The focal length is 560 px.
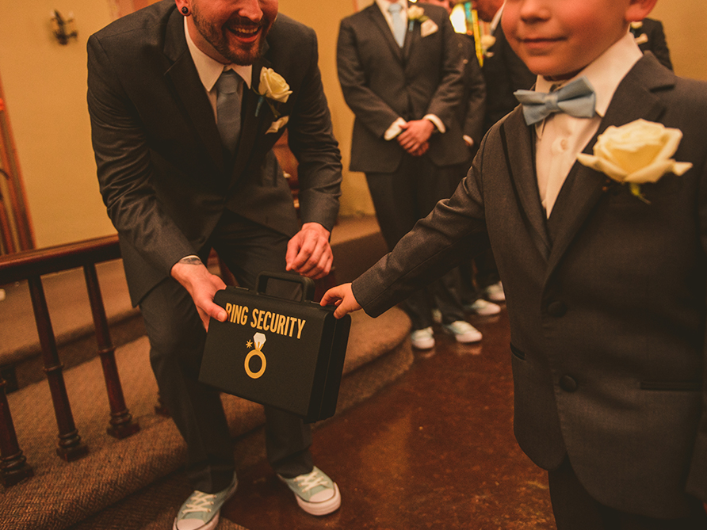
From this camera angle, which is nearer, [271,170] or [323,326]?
[323,326]

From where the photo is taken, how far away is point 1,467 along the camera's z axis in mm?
1717

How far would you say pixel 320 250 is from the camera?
1632 mm

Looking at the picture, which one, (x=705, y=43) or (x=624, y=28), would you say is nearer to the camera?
(x=624, y=28)

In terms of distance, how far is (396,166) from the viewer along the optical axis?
2910mm

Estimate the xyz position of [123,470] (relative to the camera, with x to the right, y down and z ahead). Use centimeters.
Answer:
(-73, 65, 181)

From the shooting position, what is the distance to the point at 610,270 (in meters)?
0.83

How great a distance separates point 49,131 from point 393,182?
300cm

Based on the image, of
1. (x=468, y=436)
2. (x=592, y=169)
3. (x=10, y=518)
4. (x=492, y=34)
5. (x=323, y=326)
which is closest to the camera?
(x=592, y=169)

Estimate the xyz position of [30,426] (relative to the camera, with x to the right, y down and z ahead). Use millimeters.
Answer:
(-1183, 592, 2098)

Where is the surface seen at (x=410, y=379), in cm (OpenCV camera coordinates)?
(27, 54, 267)

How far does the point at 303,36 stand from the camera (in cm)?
178

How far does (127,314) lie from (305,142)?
64.0 inches

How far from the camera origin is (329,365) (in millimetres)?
1271

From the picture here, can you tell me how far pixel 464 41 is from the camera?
326cm

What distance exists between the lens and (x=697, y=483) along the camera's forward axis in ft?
2.60

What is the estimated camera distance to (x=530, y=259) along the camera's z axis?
0.93 meters

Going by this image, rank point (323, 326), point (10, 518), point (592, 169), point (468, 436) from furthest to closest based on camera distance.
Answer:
point (468, 436) > point (10, 518) > point (323, 326) > point (592, 169)

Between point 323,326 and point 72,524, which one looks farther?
point 72,524

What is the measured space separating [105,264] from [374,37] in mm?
2889

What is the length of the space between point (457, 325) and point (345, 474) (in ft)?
4.11

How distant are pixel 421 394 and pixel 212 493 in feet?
3.46

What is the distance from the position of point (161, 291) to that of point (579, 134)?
1.24 meters
